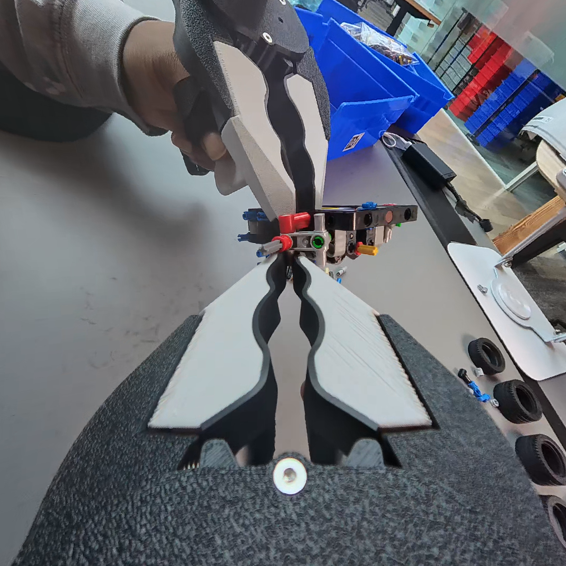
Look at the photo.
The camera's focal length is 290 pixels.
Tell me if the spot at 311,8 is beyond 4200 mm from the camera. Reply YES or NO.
NO
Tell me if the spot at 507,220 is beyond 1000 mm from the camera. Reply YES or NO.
YES
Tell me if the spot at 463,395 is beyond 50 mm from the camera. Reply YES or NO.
YES
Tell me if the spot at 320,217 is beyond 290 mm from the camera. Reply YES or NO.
NO
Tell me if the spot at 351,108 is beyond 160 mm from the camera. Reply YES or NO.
YES
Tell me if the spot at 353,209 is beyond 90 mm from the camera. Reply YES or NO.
YES
